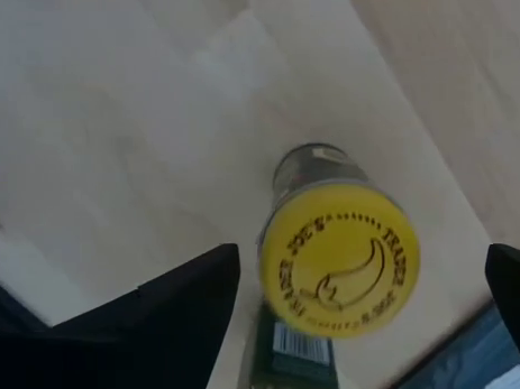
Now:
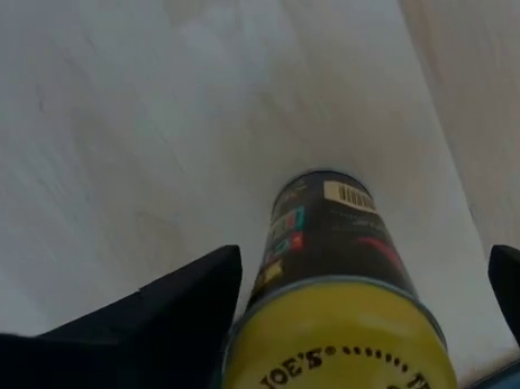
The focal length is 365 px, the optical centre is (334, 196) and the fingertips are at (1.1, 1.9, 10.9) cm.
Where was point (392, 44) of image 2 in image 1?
[354, 36]
